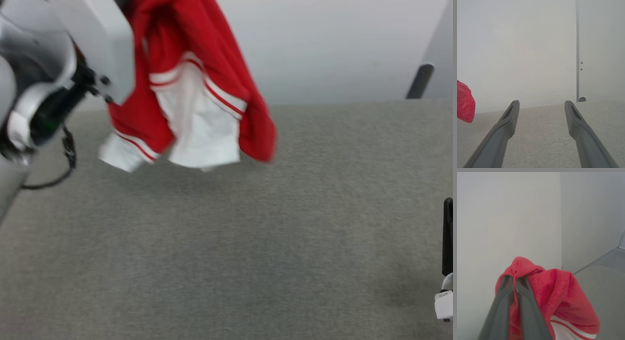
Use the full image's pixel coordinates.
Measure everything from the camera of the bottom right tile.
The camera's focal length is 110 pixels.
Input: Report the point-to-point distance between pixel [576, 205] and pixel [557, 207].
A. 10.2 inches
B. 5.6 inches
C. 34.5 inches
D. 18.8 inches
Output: B. 5.6 inches
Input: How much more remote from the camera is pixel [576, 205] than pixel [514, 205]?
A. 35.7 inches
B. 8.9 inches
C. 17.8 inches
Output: B. 8.9 inches
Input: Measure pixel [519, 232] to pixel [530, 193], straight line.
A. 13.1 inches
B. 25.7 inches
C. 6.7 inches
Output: C. 6.7 inches
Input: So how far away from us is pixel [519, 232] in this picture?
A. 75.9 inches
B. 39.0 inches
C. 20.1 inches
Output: C. 20.1 inches
